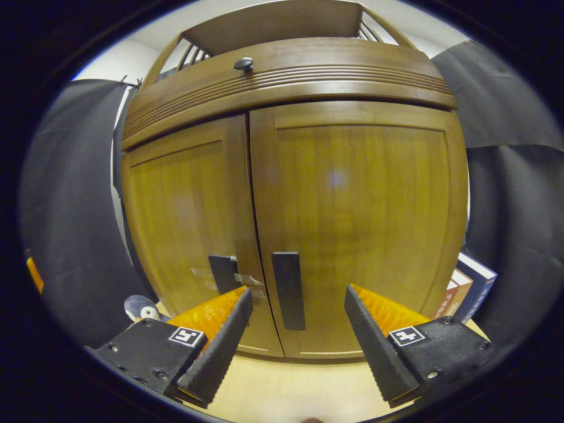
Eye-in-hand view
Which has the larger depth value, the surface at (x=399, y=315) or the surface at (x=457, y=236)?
The surface at (x=457, y=236).
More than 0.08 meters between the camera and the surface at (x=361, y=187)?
Yep.
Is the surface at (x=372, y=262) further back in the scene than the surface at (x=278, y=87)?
Yep.
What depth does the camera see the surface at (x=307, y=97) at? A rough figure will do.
0.17 meters.
